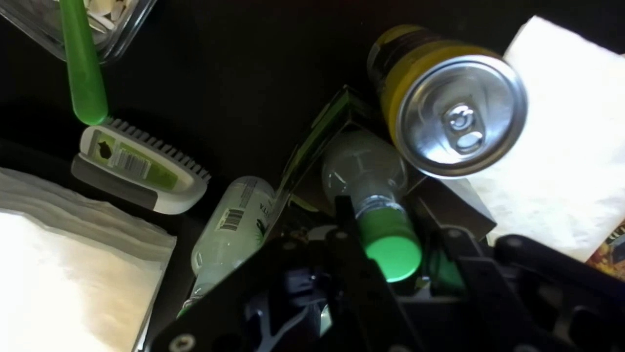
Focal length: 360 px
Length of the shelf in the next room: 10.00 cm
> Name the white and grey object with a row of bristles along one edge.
It is a scrubbing brush.
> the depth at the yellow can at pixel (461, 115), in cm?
15.2 cm
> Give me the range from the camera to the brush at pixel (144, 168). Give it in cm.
29.3 cm
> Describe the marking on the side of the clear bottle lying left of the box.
It has a black-and-white barcode printed on it.
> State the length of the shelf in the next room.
10.00 cm
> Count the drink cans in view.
There is one drink can in view.
